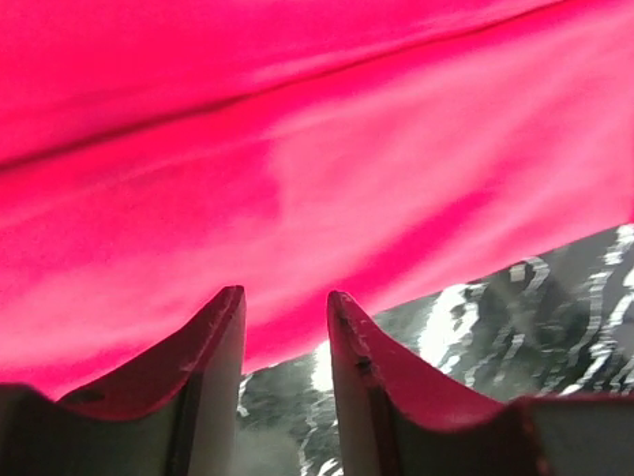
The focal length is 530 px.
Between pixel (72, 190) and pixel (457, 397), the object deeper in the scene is pixel (72, 190).
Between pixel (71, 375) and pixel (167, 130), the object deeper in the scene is pixel (71, 375).
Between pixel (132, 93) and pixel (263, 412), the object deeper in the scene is pixel (263, 412).
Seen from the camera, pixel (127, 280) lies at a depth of 167 millimeters.
